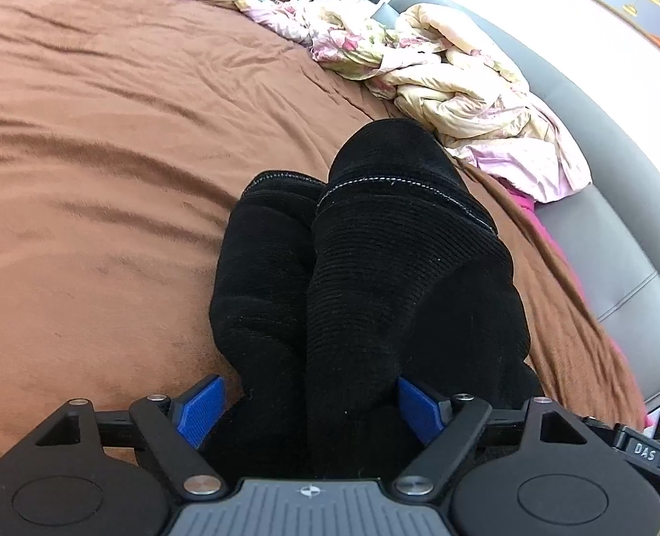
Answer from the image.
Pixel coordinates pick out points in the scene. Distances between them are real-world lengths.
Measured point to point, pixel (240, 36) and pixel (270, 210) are 70.0 centimeters apart.
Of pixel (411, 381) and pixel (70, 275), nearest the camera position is pixel (411, 381).
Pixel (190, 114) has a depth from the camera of 36.8 centimeters.
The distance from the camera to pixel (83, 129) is 25.6 centimeters.
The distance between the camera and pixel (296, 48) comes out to 82.8 centimeters.
